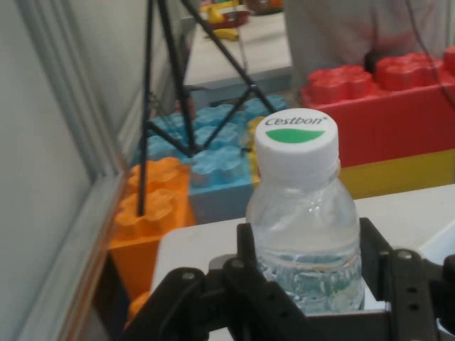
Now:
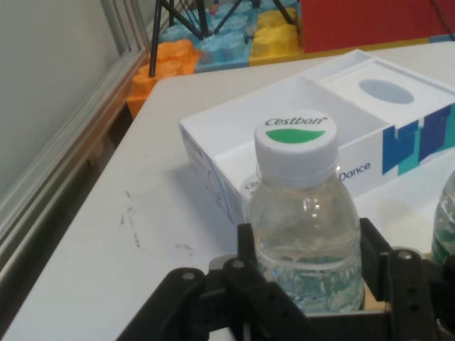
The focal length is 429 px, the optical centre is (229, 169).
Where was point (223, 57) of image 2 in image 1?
[221, 178]
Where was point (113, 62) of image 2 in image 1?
[85, 195]
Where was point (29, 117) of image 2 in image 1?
out of view
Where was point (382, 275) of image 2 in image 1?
on the gripper
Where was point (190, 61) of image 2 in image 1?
[180, 184]
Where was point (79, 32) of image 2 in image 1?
[46, 169]
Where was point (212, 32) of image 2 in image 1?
[202, 147]
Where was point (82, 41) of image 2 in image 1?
[49, 180]
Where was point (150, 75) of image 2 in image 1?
[139, 214]
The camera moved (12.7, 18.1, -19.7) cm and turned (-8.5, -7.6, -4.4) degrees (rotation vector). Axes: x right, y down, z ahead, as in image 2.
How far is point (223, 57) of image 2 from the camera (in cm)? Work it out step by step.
Same point in image 1: (221, 178)
Lens distortion: small
With the camera's turn undone = (221, 178) rotated by (8.5, 7.6, 4.4) degrees = (280, 115)
Disparity in y = 115 - 57 = 58 px
Pixels from centre = 115 - 169 = -54 px
Depth = (focal length * move down - pixels from centre * move ahead) / disparity = (429 * 18.1 - (-54) * (-19.7)) / 58 = (7764.9 - 1063.8) / 58 = 6701.1 / 58 = 115.5 cm
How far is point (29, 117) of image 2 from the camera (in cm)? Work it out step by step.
Same point in image 1: out of view, so can't triangulate
Depth: about 82.1 cm
